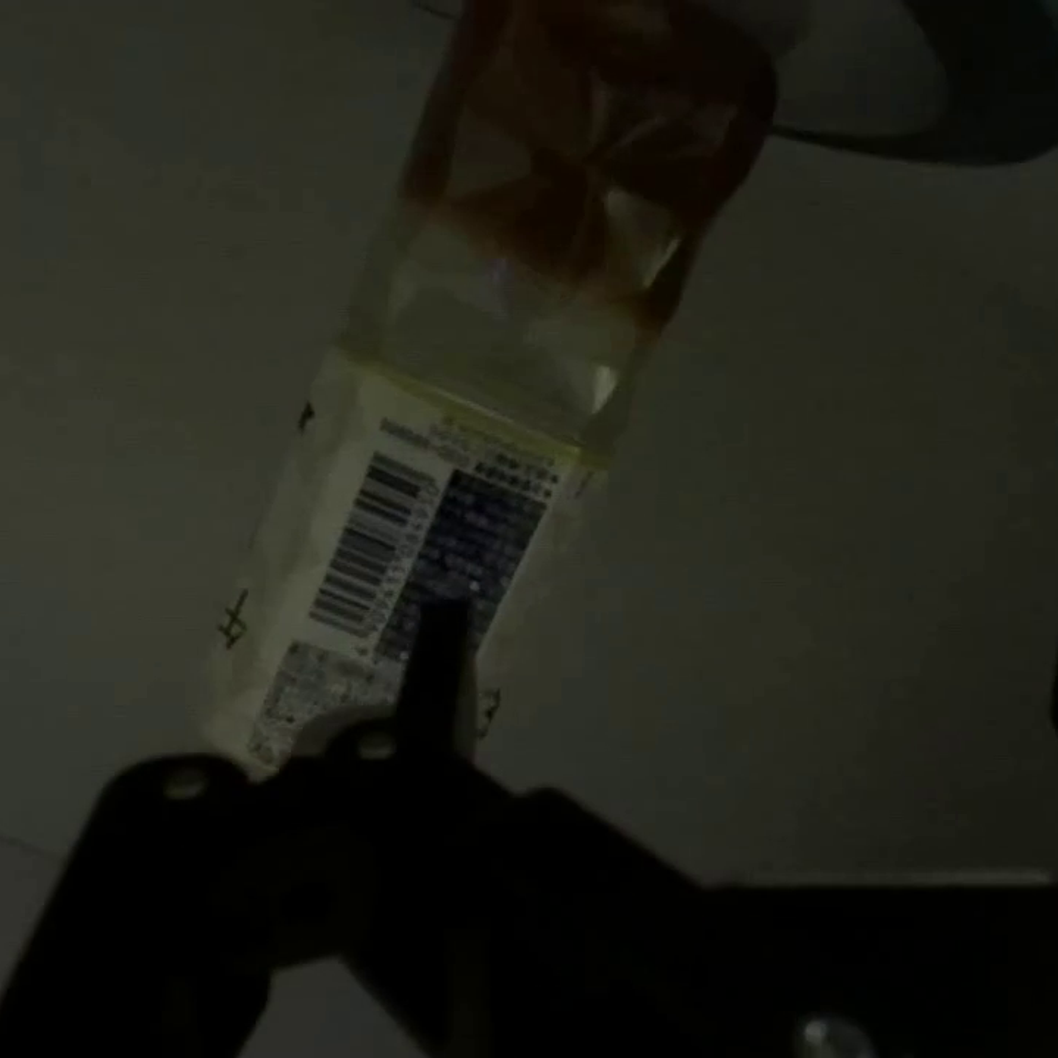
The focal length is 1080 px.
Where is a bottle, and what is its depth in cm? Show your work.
Location: (503, 397)
Opposite edges: (338, 331), (616, 439)
Span in pixels = sqrt((616 - 338)**2 + (439 - 331)**2) = 298 px
True span ~ 5.9 cm
Depth = focal length * true span / span in pixels = 1080 * 5.9 / 298 = 21.4 cm
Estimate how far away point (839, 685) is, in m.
0.439
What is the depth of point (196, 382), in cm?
37.7
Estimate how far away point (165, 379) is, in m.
0.377
